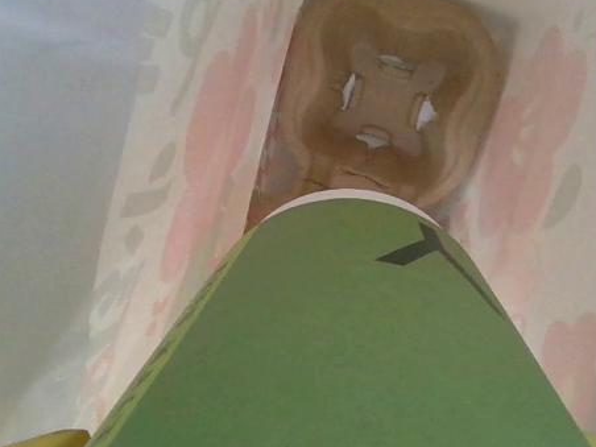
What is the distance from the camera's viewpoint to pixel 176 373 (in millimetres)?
62

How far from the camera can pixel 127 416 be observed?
0.194 feet

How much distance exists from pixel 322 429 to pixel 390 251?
43 millimetres

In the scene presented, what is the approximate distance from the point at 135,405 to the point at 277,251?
36 millimetres

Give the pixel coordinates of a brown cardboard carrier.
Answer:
[392,102]

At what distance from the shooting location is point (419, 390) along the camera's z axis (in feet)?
0.171

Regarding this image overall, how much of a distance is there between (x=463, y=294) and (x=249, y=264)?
35 mm

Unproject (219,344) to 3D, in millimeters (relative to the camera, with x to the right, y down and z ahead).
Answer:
(-10, 15, 65)

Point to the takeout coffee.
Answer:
[339, 379]

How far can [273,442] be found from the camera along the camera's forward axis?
4.6cm

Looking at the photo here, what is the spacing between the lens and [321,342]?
6.1 cm

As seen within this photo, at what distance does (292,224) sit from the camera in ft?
0.321

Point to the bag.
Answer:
[49, 206]

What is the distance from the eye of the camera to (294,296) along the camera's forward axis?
0.072 m

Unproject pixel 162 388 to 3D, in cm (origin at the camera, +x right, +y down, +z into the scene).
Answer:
(-1.6, 2.0, 6.0)

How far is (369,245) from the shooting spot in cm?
8.6
